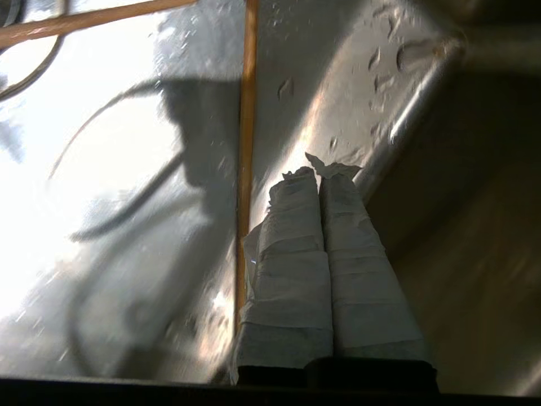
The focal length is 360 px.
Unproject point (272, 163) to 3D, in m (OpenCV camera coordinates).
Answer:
(0.001, -0.024, 0.227)

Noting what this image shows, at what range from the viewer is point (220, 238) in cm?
23.5

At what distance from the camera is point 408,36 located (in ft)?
0.71

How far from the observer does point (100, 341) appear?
0.763 feet

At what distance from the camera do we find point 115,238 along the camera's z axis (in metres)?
0.22

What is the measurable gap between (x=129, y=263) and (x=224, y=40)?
0.14 metres

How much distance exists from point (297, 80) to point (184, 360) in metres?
0.20

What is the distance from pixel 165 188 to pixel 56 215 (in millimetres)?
60

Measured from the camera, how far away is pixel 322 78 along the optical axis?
0.22 m

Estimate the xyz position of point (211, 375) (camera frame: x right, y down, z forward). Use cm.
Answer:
(-4.3, 12.5, 26.4)

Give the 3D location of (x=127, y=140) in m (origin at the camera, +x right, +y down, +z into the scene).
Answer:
(-0.079, -0.034, 0.202)

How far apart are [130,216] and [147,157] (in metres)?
0.04

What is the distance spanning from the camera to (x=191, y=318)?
247mm

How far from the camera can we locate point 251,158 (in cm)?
22.3

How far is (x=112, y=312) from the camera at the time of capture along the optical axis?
23.0cm

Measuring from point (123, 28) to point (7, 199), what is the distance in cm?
10.9

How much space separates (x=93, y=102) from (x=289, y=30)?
112 mm

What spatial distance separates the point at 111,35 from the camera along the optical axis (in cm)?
18.2
